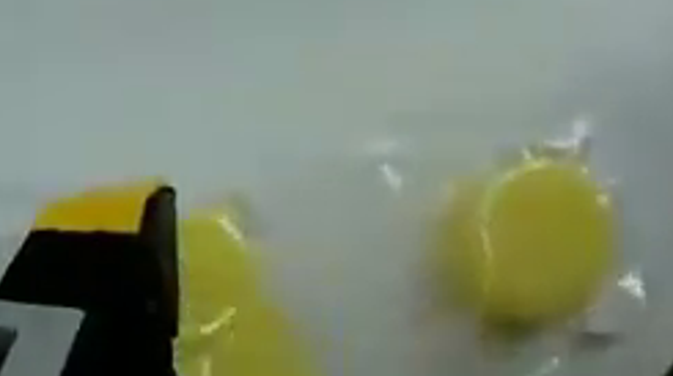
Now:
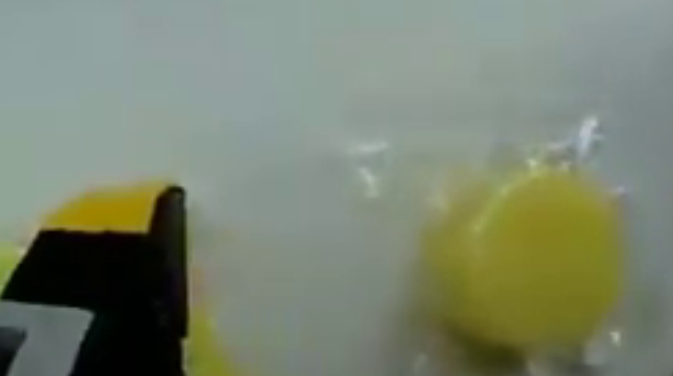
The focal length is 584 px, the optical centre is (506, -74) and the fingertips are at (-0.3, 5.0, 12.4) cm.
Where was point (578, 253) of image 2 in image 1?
[573, 231]
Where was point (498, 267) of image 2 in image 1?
[501, 250]
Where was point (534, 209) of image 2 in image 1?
[529, 197]
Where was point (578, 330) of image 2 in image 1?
[579, 305]
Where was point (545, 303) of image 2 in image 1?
[546, 281]
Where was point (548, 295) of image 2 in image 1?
[548, 273]
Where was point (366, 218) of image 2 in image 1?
[391, 211]
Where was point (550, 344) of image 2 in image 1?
[557, 317]
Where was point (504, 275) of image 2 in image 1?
[506, 257]
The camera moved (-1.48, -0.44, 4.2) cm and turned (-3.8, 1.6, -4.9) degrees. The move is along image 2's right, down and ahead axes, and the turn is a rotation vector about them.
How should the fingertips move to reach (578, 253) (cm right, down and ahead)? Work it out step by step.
Same point in image 1: (573, 231)
Lens distortion: large, but it mostly cancels out here
Without the rotation = (573, 231) rotated by (3.8, -1.6, 4.9) degrees = (531, 186)
Disparity in y = 186 − 253 = -67 px
Pixels from centre = 186 − (-74) = 260 px
Depth = (focal length × move down − pixels from centre × move ahead) ÷ disparity = (584 × (-0.44) − 260 × 4.2) ÷ (-67) = (-256.96 − 1092) ÷ (-67) = -1348.96 ÷ (-67) = 20.1 cm
Right of the camera ≈ 2.8 cm
Down from the camera ≈ 12.8 cm
From the fingertips = (right, down, depth) − fingertips = (2.8, 12.8, 20.1) − (-0.3, 5.0, 12.4) = (3.1, 7.8, 7.7) cm
Between the fingers? no
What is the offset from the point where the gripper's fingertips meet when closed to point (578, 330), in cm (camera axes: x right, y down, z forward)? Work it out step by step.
Same point in image 1: (579, 305)
Lens distortion: too large to triangulate
Depth by eye ≈ 18.1 cm
Right of the camera ≈ 2.7 cm
Down from the camera ≈ 15.3 cm
From the fingertips = (right, down, depth) − fingertips = (2.7, 15.3, 18.1) − (-0.3, 5.0, 12.4) = (3.0, 10.3, 5.7) cm
Between the fingers? no
